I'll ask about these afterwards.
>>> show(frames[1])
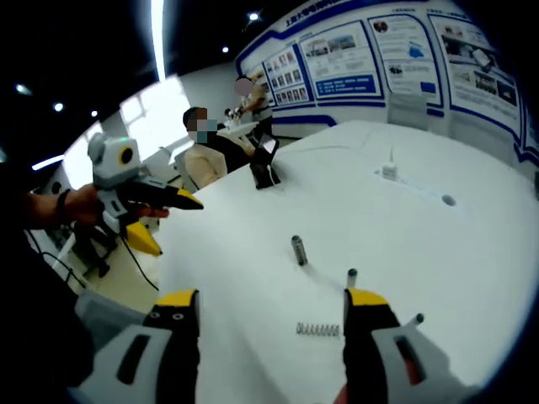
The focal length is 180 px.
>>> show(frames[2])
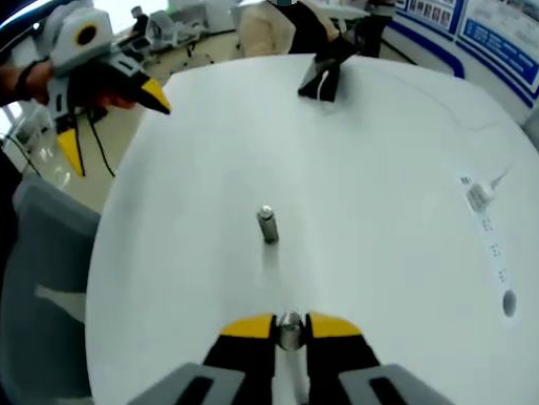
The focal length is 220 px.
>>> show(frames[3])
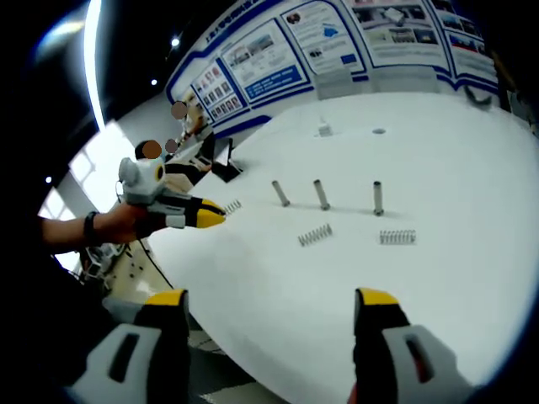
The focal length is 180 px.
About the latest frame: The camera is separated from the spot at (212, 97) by 280.6 centimeters.
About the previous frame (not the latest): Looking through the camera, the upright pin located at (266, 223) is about 19.2 centimeters away.
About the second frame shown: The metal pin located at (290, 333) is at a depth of 9.7 centimeters.
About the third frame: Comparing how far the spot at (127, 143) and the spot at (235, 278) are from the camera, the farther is the spot at (127, 143).
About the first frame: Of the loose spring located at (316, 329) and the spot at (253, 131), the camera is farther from the spot at (253, 131).
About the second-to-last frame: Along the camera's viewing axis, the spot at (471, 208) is 22.5 centimeters out.
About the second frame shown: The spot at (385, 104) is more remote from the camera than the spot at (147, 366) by 19.6 centimeters.
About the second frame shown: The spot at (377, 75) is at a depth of 43.7 centimeters.
